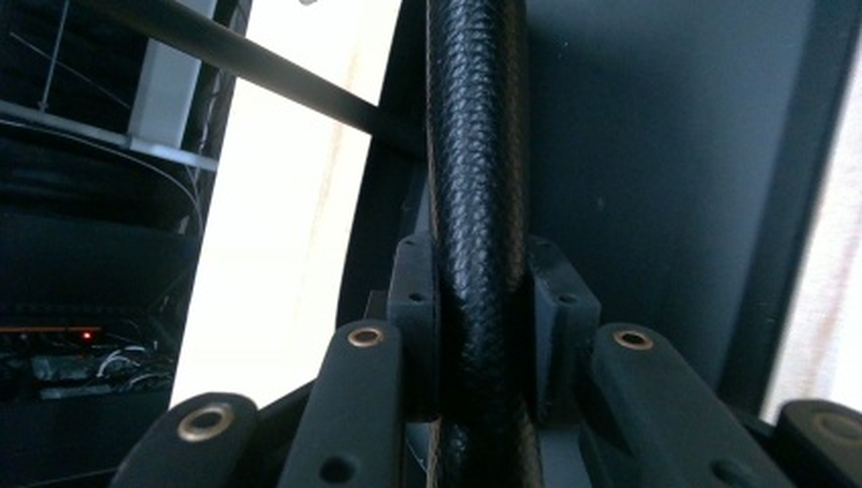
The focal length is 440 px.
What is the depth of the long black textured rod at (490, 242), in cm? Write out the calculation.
Actual size: about 1.8 cm
Opposite edges: (436, 243), (524, 242)
Apparent size = sqrt((524 - 436)^2 + (243 - 242)^2) = 88 px
Depth = focal length * actual size / apparent size = 440 * 1.8 / 88 = 9.0 cm
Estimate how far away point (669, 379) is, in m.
0.062
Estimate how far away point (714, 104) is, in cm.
14.1
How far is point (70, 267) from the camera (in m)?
1.276
